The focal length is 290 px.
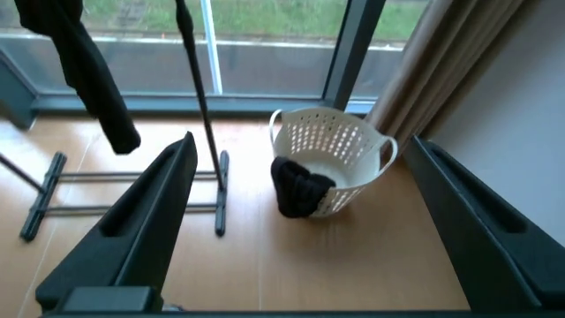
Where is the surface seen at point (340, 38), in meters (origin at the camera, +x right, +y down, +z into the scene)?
(0.257, -0.516, 1.213)

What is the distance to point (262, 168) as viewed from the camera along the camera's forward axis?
136.6cm

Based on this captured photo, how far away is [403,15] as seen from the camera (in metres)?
1.083

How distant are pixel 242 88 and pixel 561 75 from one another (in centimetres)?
119.1

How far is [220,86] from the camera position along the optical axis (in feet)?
4.560

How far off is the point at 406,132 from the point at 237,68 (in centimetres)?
84.1

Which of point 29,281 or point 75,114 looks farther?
point 75,114

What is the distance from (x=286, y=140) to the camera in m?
1.178

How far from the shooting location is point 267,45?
1214 millimetres

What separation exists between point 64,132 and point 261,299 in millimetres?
1163

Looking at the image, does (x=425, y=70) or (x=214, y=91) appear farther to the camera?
(x=214, y=91)

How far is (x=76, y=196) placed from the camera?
3.835ft

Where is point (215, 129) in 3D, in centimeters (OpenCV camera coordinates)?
(-32.2, -15.2, 144.1)

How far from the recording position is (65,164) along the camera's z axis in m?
1.235

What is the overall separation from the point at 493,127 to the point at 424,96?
0.282 m

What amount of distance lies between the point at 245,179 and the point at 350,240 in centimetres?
54.1

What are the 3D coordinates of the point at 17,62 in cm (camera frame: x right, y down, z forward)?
(-110.9, -41.2, 119.5)

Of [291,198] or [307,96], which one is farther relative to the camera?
[307,96]

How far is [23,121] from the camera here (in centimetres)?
128.2

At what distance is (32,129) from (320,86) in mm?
1374

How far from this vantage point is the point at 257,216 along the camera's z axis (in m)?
1.242
